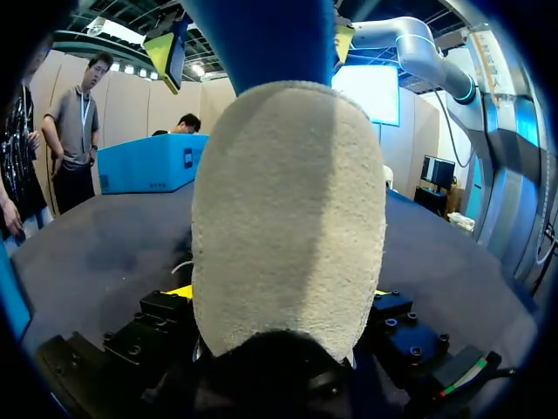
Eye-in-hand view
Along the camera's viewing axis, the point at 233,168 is 47 mm out.
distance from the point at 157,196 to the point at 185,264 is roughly 285 mm
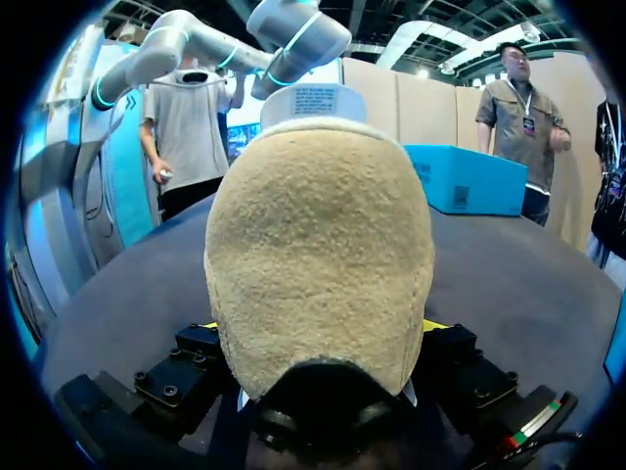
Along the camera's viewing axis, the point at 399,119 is 1830 mm out.
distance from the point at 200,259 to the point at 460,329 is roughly 273 mm
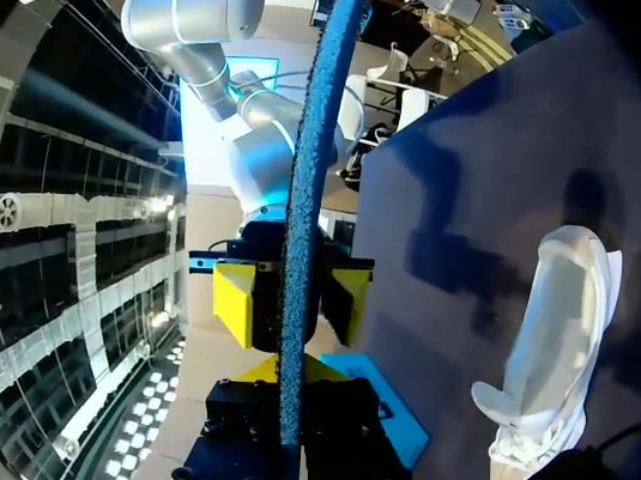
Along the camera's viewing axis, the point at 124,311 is 4900 mm out.
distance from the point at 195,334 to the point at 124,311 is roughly 4527 mm
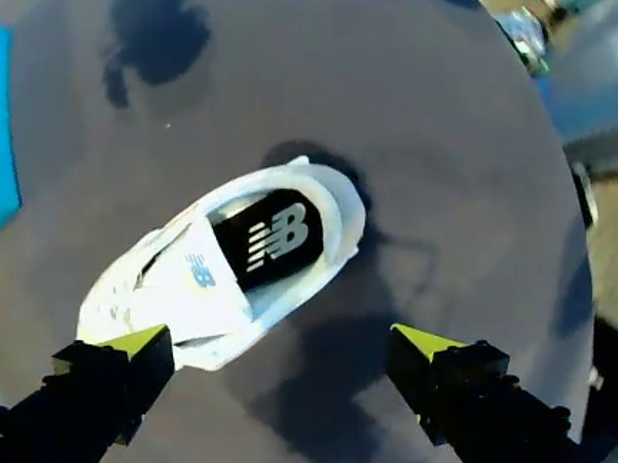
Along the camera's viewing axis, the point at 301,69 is 255 mm out.
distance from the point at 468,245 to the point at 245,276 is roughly 208 mm
